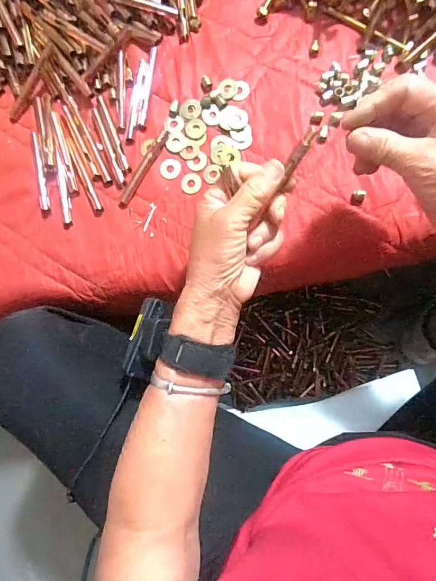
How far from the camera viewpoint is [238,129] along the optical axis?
1.303 feet

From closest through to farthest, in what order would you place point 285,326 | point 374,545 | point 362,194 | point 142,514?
point 374,545, point 142,514, point 362,194, point 285,326

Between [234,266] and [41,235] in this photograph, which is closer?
[234,266]

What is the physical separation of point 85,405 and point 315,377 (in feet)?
1.514

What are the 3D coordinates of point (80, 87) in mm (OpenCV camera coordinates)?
(-146, -217, 404)

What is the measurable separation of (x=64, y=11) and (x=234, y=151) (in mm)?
239

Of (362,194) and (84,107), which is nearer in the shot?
(362,194)

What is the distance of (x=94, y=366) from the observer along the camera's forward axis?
392 millimetres

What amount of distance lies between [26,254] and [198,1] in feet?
1.093

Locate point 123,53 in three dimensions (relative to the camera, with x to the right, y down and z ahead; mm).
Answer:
(-100, -251, 402)

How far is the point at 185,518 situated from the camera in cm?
29.8

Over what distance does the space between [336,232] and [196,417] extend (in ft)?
0.742

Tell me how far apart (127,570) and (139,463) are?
66 millimetres

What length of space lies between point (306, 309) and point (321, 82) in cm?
42.8

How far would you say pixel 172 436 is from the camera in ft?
0.967

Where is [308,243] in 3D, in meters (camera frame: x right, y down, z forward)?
(0.091, -0.048, 0.382)

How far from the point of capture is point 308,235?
1.250ft

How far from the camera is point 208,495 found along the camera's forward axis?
411mm

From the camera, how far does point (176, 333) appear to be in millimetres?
298

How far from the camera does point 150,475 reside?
0.938 feet

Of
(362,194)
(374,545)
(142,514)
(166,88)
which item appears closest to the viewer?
(374,545)

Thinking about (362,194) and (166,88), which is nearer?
(362,194)

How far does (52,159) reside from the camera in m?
0.402
